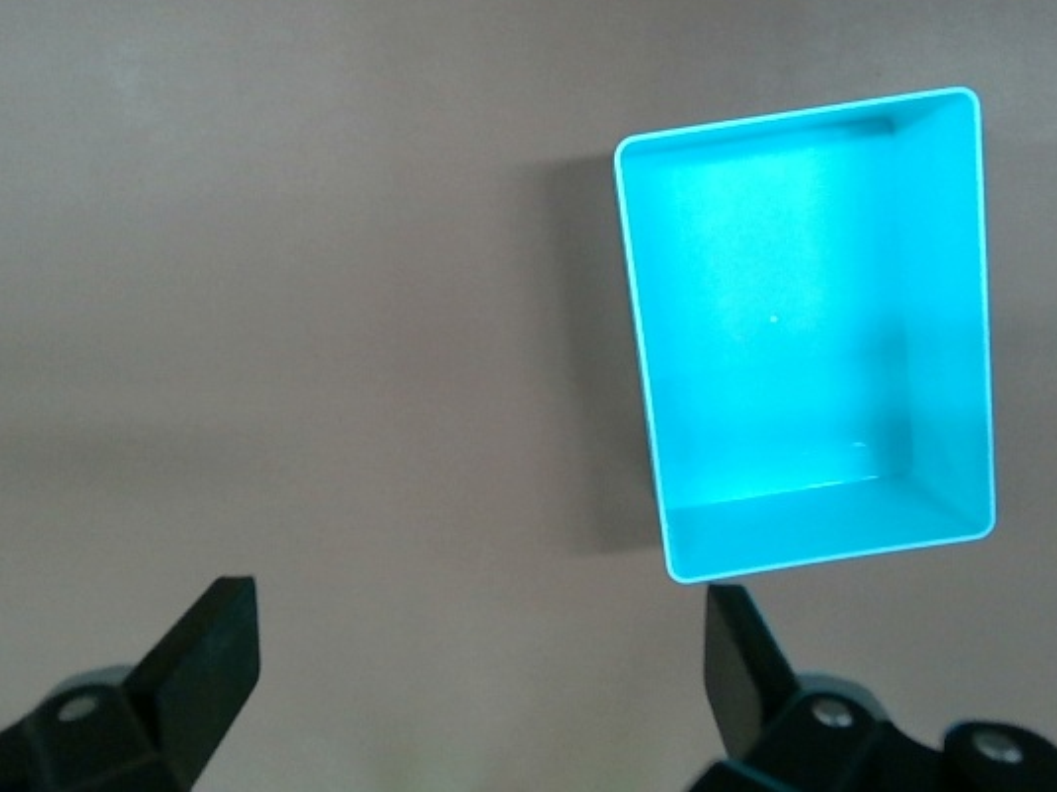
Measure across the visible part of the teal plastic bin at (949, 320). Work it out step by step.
Physical size ≈ 25.1 cm
Edge pixels: (639, 359), (988, 314)
Size in the image = √((988 − 639)² + (359 − 314)²) = 352 px
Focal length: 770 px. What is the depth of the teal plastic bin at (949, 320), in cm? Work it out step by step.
Distance from the camera = focal length × physical size ÷ size in the image = 770 × 25.1 ÷ 352 = 54.9 cm
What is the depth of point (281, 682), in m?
0.676
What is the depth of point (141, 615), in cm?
66.3
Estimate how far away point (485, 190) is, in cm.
60.4
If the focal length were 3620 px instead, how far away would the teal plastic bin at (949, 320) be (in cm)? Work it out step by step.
Distance from the camera = focal length × physical size ÷ size in the image = 3620 × 25.1 ÷ 352 = 258.1 cm
